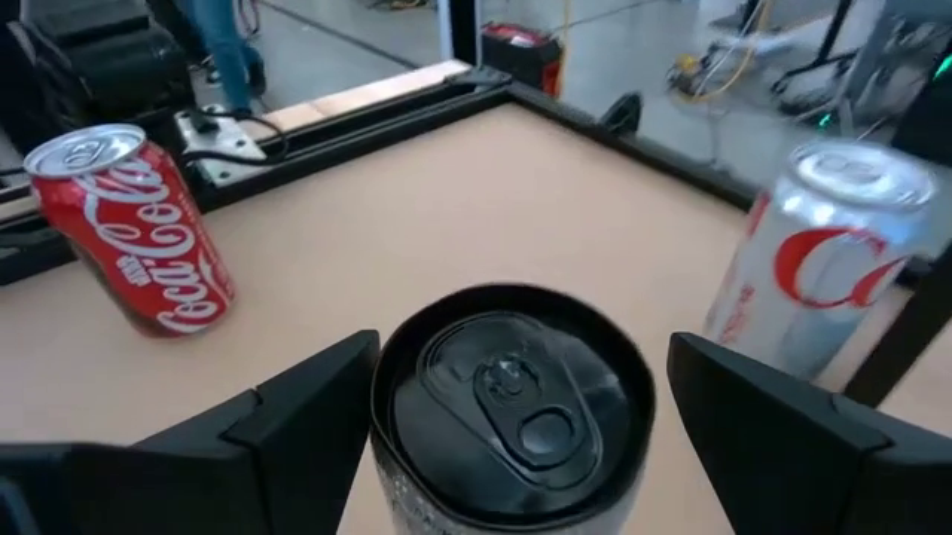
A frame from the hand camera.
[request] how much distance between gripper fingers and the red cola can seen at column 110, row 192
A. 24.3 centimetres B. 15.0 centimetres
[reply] A
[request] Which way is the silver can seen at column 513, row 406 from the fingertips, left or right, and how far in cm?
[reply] left 0.4 centimetres
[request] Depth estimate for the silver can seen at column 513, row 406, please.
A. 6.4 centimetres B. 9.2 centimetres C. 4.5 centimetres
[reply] B
